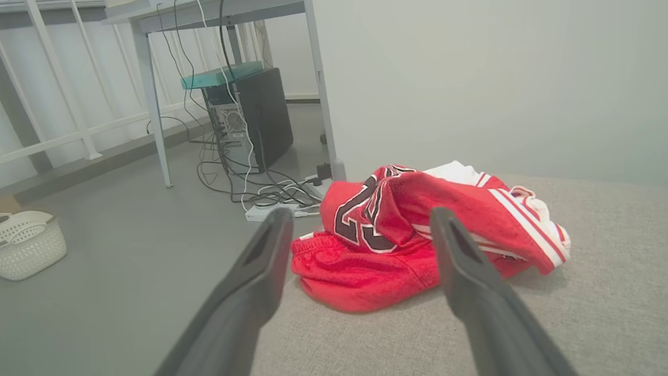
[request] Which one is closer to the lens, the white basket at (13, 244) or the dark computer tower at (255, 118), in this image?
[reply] The white basket is closest.
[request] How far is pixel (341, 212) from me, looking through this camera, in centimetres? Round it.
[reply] 35 cm from the camera.
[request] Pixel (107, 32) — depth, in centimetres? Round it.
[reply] Roughly 211 cm from the viewpoint.
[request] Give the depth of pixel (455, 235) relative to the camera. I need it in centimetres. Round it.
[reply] Maybe 9 cm.
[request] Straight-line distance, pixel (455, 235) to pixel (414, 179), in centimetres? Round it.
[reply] My estimate is 21 cm.
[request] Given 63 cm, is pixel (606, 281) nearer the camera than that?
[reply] yes
